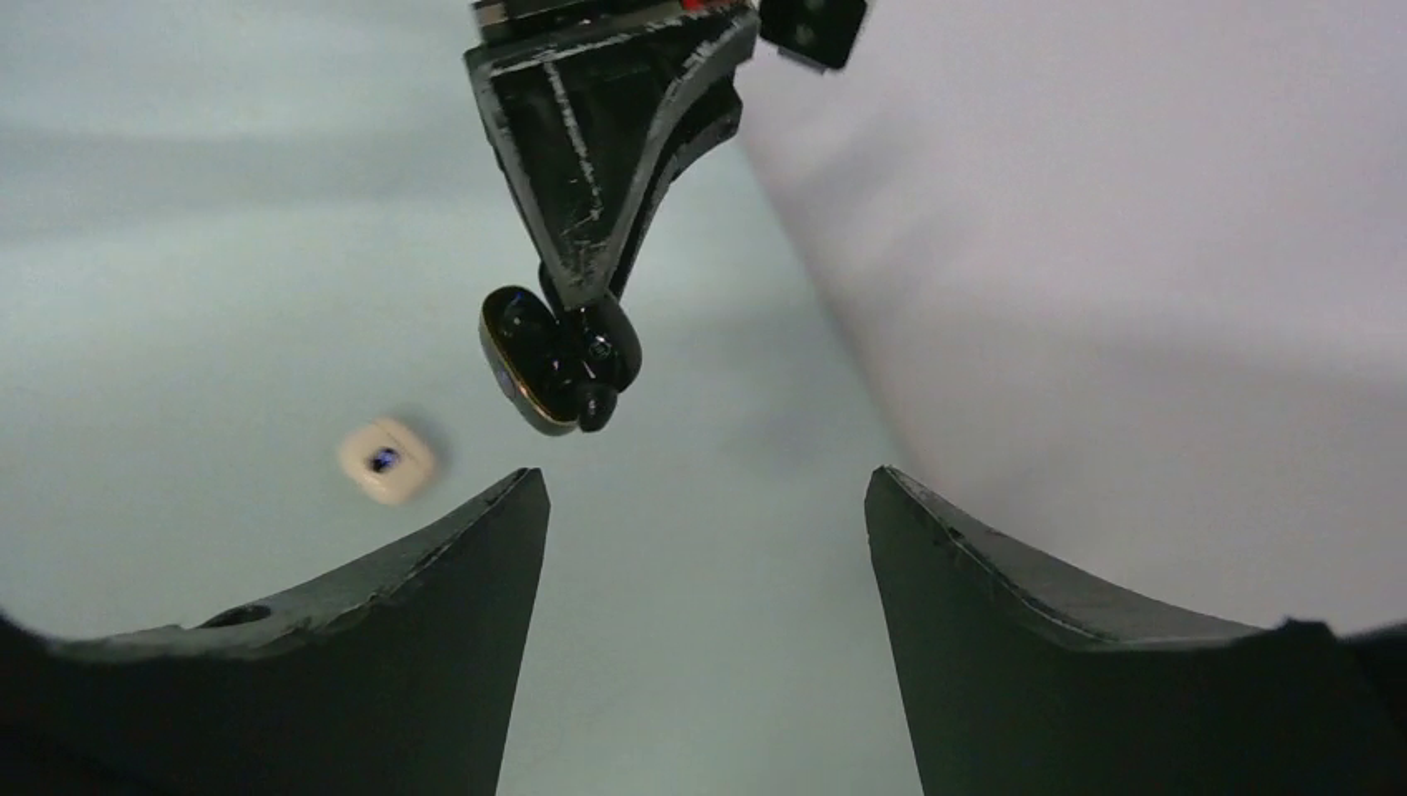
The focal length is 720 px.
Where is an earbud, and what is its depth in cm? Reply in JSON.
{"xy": [564, 352], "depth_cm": 23.8}
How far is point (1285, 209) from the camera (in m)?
0.447
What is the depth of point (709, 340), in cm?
64.6
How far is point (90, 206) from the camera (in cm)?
43.9
